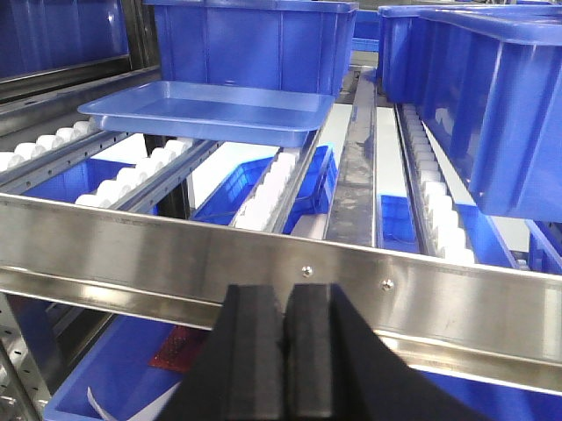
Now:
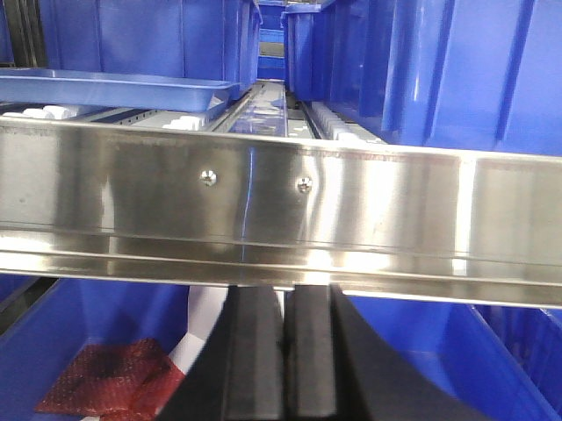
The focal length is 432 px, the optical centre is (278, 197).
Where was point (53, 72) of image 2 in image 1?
[167, 85]
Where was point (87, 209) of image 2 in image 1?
[210, 283]
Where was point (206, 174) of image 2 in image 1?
[305, 269]
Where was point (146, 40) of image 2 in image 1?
[247, 54]
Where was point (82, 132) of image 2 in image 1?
[210, 229]
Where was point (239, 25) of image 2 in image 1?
[335, 38]
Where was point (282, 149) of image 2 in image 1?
[369, 257]
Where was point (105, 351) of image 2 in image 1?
hidden
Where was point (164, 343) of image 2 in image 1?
hidden
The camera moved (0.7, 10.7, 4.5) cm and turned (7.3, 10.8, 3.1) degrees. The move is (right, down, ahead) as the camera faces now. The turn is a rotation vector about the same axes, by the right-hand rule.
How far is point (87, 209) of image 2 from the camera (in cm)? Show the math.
Same point in image 1: (210, 283)
Lens distortion: small
Without the rotation = (210, 283) rotated by (-7.3, -10.8, -3.1) degrees = (126, 354)
Disparity in y = 354 - 209 = 145 px
Pixels from centre = 354 - 197 = 157 px
Depth = (focal length * move down - pixels from centre * move ahead) / disparity = (432 * 10.7 - 157 * 4.5) / 145 = (4622.4 - 706.5) / 145 = 3915.9 / 145 = 27.0 cm
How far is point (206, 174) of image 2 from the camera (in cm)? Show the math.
Same point in image 1: (305, 269)
Lens distortion: small
Without the rotation = (305, 269) rotated by (-7.3, -10.8, -3.1) degrees = (228, 328)
Disparity in y = 328 - 174 = 154 px
Pixels from centre = 328 - 197 = 131 px
Depth = (focal length * move down - pixels from centre * move ahead) / disparity = (432 * 10.7 - 131 * 4.5) / 154 = (4622.4 - 589.5) / 154 = 4032.9 / 154 = 26.2 cm
